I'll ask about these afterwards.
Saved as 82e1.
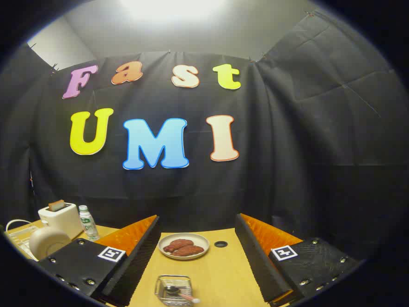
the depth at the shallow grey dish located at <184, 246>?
Approximately 49.5 cm.
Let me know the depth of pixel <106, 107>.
Approximately 73.4 cm.
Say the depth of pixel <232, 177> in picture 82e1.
Approximately 85.4 cm.
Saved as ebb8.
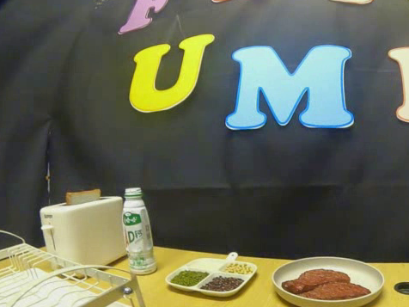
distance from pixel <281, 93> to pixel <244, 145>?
Approximately 20.1 cm.
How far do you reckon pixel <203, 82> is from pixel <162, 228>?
Approximately 52.1 cm.
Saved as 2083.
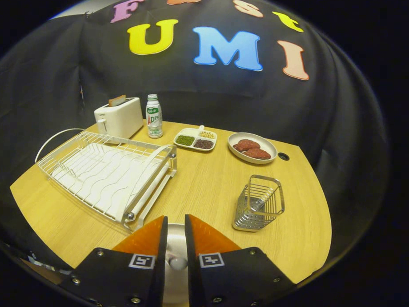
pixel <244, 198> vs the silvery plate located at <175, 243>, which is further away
Pixel <244, 198>.
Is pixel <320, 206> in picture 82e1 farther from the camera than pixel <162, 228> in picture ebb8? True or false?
False.
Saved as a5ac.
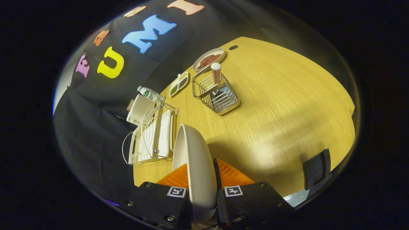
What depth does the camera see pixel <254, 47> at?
Approximately 34.5 cm.
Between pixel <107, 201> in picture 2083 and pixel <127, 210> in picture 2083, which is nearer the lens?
Pixel <127, 210> in picture 2083.
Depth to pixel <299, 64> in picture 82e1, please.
Approximately 65.6 cm.
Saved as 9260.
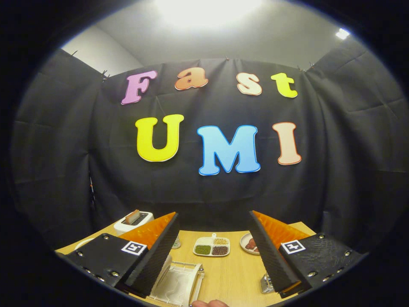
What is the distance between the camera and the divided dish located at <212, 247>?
Approximately 49.2 cm.
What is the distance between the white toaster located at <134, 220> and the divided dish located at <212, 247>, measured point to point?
Approximately 37.2 cm.
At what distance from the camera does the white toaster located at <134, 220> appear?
Approximately 47.9 cm.
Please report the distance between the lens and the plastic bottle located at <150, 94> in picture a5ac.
Approximately 54.9 cm.
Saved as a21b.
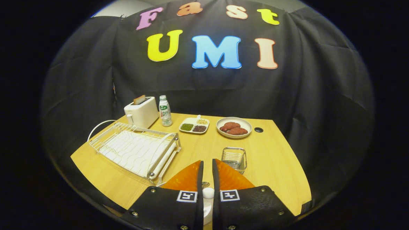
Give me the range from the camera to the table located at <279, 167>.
Approximately 33.8 cm.
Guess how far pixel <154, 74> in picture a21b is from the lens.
Approximately 79.8 cm.
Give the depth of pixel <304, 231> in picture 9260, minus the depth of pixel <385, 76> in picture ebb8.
-19.1 cm.
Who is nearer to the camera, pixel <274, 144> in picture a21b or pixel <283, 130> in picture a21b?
Pixel <274, 144> in picture a21b.
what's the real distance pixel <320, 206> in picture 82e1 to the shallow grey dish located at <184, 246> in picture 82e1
Approximately 70.8 cm.
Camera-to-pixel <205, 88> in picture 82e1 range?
Approximately 90.1 cm.
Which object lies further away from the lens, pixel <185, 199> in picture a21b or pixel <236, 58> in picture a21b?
Pixel <236, 58> in picture a21b.
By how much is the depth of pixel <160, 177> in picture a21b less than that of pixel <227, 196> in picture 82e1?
52.7 cm.
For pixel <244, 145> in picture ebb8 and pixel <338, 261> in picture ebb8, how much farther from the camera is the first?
Approximately 30.5 cm.
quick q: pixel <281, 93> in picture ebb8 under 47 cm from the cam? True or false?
False.
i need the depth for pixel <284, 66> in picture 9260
Approximately 83.7 cm.
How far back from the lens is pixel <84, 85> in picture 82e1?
Approximately 69.8 cm.
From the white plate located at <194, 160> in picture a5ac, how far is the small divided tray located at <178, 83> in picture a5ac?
Approximately 56.6 cm.
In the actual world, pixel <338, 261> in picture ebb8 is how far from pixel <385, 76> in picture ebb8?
Approximately 61.3 cm.
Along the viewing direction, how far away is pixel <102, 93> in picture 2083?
Approximately 69.3 cm.
